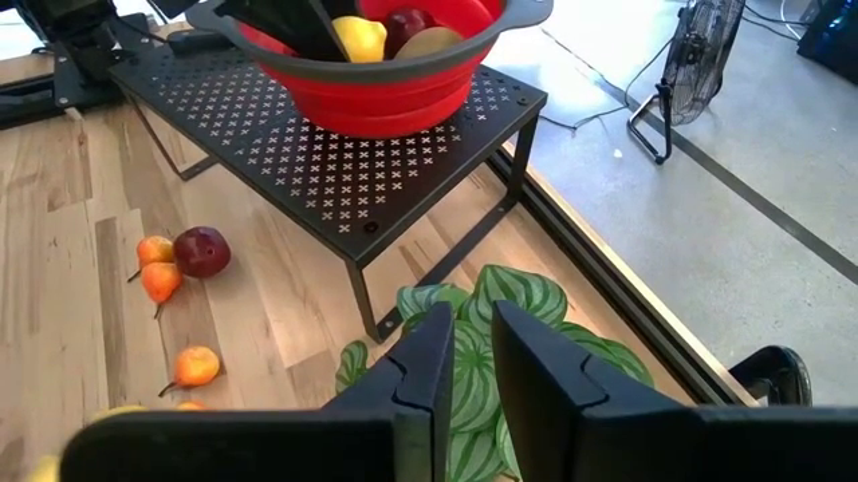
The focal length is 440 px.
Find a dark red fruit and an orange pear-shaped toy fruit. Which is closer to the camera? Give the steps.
Dark red fruit: at (201, 248), depth ≈ 38.4 cm
Orange pear-shaped toy fruit: at (197, 362), depth ≈ 33.8 cm
Depths: 33.8 < 38.4
Answer: orange pear-shaped toy fruit
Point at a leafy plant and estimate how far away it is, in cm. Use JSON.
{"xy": [480, 459], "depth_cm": 21.9}
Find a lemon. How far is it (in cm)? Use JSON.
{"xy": [362, 34], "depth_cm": 27.8}
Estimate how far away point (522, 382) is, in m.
0.08
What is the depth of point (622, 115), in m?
1.90
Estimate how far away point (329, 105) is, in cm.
27.0
